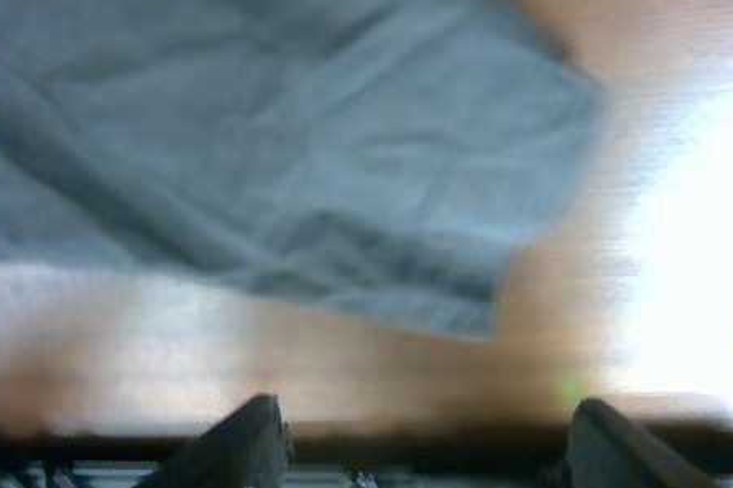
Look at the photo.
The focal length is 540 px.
Work out how far left or right the grey cloth seen at (268, 114) is from the claw. Give it in inches.
left: 2.8

in gripper-cam coordinates, is the grey cloth seen at (268, 114) an up move or a down move?
up

Distance of the grey cloth seen at (268, 114) from the lens in inches?
9.5

